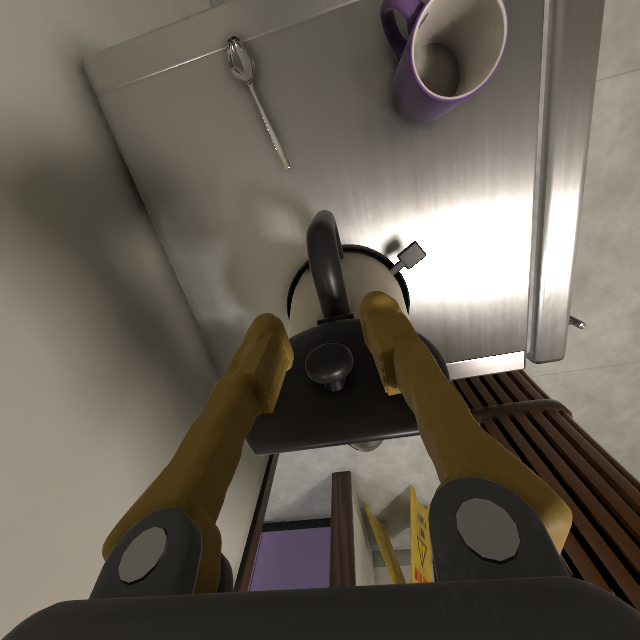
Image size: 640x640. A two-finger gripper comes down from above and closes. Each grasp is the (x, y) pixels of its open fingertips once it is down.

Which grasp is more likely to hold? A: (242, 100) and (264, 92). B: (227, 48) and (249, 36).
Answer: A

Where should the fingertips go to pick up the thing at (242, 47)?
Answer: [[247, 103], [267, 92]]

